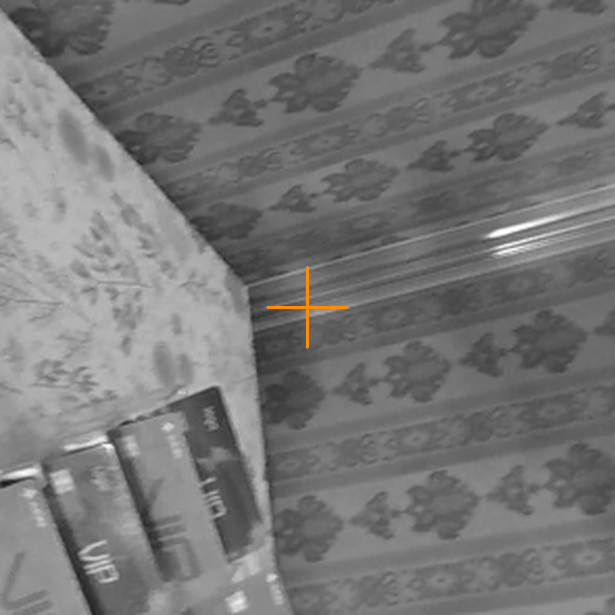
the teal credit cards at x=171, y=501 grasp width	1.2 inches.
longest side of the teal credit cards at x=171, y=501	3.3 inches.
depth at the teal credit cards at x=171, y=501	15.5 inches.
